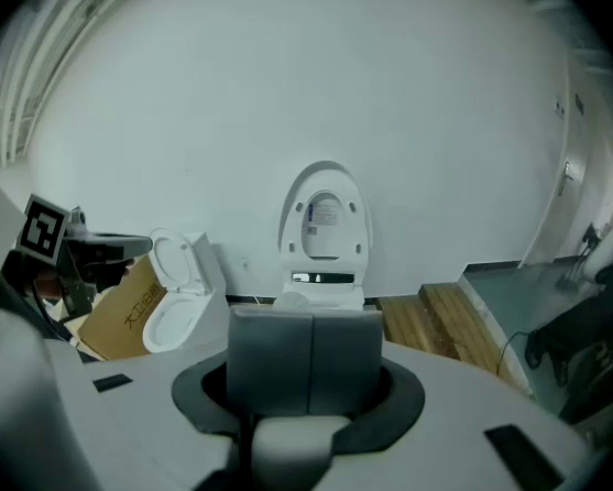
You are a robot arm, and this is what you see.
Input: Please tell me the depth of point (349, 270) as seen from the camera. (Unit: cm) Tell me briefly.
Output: Along the camera's viewing axis, point (349, 270) is 75.8 centimetres out.
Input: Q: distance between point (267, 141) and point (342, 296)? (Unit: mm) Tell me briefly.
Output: The distance of point (267, 141) from point (342, 296) is about 821 millimetres.
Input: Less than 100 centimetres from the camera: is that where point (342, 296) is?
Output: yes
